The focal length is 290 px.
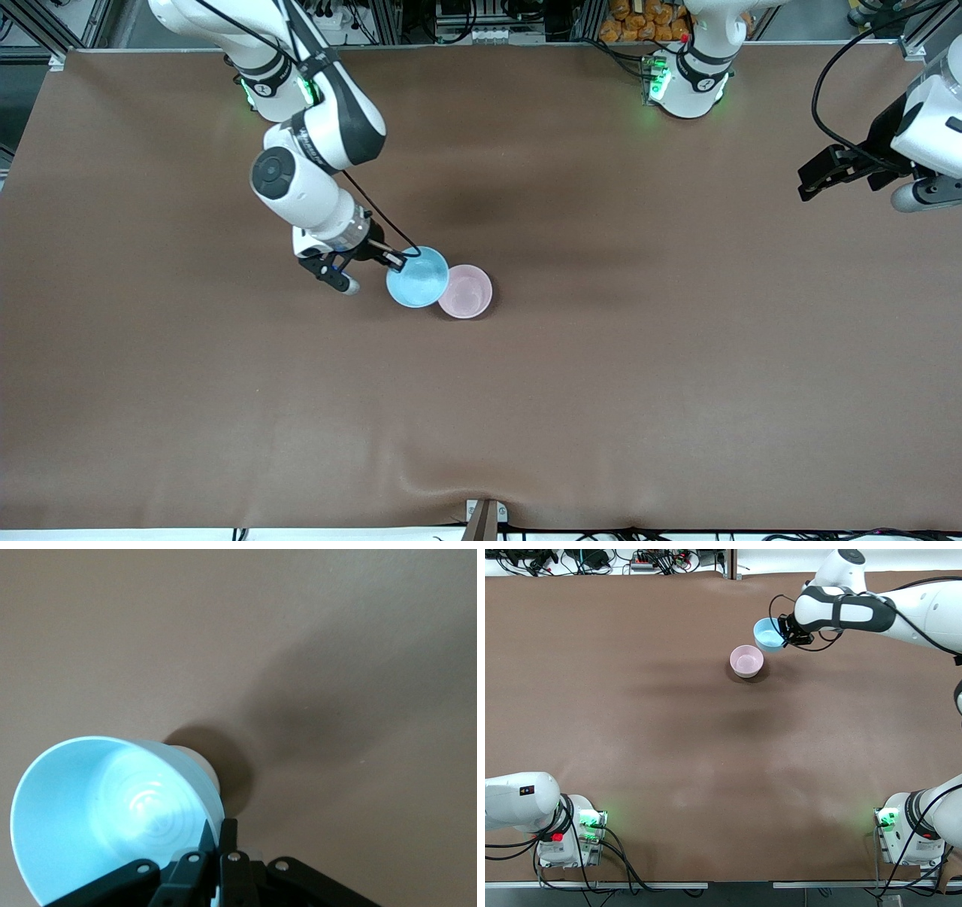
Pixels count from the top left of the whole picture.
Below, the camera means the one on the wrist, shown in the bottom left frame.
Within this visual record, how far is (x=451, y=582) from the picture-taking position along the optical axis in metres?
0.23

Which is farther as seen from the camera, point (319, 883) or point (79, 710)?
point (79, 710)

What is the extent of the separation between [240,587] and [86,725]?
0.756 ft

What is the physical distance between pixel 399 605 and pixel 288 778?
18.5 cm

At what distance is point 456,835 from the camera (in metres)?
0.27

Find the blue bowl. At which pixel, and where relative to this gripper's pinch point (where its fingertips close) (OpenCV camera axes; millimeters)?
(112, 817), offset (-72, -2, 22)

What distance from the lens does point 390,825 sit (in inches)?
11.26

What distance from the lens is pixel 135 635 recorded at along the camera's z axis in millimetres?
300

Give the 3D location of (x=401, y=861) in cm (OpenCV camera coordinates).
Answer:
(16.4, 13.6, 29.2)

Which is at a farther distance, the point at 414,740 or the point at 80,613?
the point at 80,613

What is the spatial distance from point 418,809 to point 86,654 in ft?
1.24

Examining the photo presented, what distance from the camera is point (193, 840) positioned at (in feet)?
0.61

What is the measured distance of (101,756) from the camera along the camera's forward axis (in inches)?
6.96

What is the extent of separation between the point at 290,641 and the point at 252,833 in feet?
0.68

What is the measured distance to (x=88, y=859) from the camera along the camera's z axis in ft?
0.57

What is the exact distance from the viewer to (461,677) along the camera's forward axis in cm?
24.0

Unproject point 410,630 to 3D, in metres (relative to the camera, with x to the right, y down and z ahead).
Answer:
(0.143, -0.083, 0.241)
